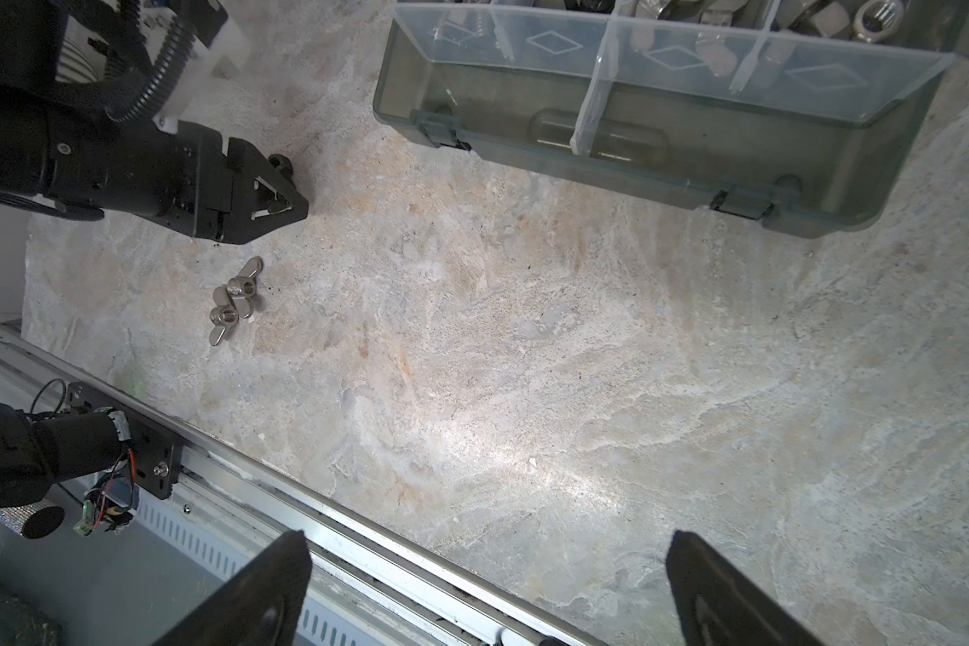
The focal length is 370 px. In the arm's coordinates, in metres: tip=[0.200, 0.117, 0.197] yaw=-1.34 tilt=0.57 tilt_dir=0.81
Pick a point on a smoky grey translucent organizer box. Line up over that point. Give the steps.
Smoky grey translucent organizer box: pixel (660, 153)
Going straight down, the gripper lands at: (567, 416)
Error right in the image ≈ 0.062 m
Error up in the image ≈ 0.167 m
Image right, in the arm's axes = (cos(yaw), sin(yaw)) = (cos(-1.34), sin(-1.34)) = (0.229, -0.973)
Image up, in the arm's axes = (-sin(yaw), cos(yaw)) = (0.973, 0.229)
Move = error right × image right + error up × image up = 0.062 × (0.229, -0.973) + 0.167 × (0.973, 0.229) = (0.177, -0.022) m
New position = tip + move = (0.200, 0.117) + (0.177, -0.022) = (0.377, 0.095) m
Distance to move = √(0.177² + (-0.022)²) = 0.178 m
Lined up already (within 0.02 m)? 0.178 ≥ 0.02, so no
